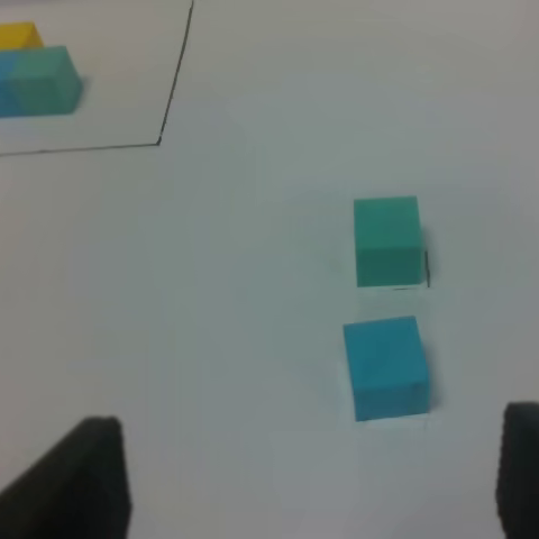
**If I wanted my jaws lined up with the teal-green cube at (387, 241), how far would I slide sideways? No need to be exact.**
7 cm to the right.

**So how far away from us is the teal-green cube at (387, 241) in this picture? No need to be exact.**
41 cm.

